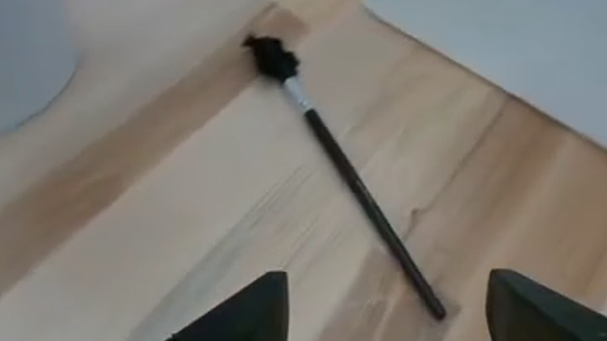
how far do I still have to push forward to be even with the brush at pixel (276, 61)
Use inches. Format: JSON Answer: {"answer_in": 6.1}
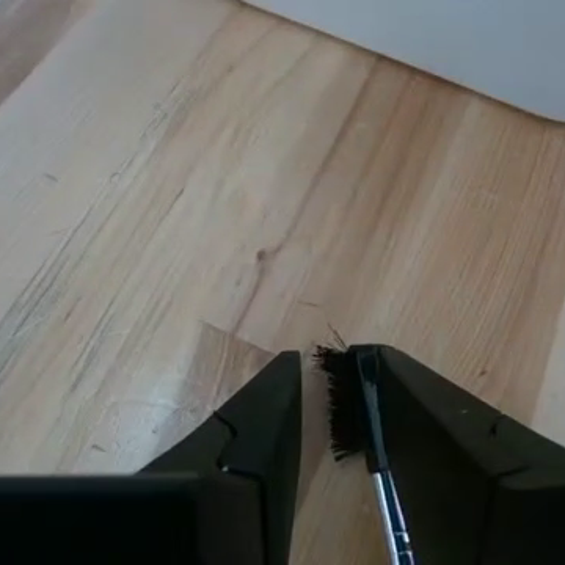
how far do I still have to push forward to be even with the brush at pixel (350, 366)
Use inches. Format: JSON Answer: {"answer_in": 0.6}
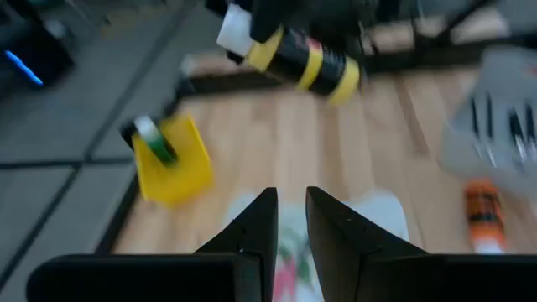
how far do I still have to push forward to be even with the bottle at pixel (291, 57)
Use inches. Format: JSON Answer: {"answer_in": 3.8}
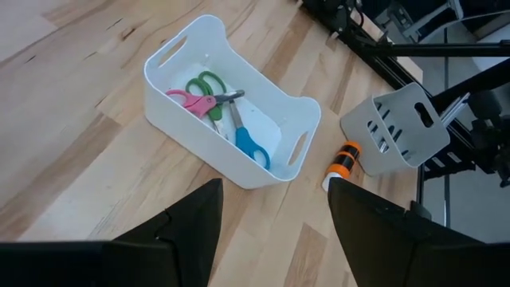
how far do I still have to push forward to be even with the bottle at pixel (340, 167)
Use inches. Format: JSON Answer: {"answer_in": 10.6}
